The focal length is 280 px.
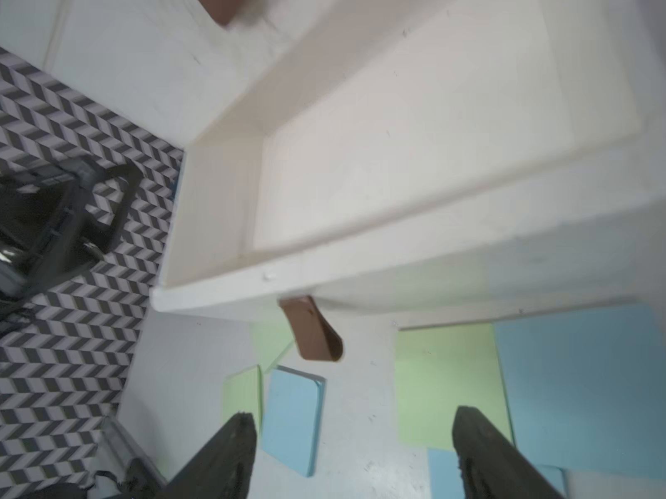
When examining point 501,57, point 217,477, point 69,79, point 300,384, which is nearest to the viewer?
point 217,477

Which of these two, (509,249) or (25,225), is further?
(25,225)

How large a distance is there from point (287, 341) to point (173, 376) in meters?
0.27

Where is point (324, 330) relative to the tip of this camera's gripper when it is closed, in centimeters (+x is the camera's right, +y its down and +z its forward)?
(-0.7, -2.1, 2.5)

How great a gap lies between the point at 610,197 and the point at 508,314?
14.9 cm

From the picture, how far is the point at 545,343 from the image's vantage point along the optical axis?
168 millimetres

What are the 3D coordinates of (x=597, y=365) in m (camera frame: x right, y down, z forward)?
(0.142, 0.059, 0.151)

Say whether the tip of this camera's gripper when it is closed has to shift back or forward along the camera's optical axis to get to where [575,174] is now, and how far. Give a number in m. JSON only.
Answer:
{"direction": "back", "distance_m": 0.029}

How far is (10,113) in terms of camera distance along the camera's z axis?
476 millimetres

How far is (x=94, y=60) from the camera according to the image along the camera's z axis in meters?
0.16

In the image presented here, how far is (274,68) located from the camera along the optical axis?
166mm

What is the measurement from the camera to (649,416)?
0.442 ft

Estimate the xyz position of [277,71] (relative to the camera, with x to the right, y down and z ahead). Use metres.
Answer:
(-0.034, -0.103, 0.177)

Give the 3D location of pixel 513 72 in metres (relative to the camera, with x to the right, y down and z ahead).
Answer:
(0.087, -0.079, 0.138)

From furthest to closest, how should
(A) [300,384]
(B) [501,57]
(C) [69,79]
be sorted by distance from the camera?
(A) [300,384] → (C) [69,79] → (B) [501,57]

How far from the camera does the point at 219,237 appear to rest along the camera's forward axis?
0.22 m

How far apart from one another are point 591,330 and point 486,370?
0.198 ft

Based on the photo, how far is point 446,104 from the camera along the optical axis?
15.4cm

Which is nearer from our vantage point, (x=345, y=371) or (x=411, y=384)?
(x=411, y=384)

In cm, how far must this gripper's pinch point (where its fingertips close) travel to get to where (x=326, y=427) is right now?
18.3

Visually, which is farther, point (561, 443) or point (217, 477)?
point (561, 443)

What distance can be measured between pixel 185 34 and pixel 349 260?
14.7 cm

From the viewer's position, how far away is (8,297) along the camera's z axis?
183 mm

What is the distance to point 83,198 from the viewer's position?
0.660ft

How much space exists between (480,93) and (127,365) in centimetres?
78.4

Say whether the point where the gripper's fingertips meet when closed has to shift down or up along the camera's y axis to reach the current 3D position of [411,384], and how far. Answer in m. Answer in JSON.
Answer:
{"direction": "down", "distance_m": 0.041}

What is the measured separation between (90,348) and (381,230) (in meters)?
0.73
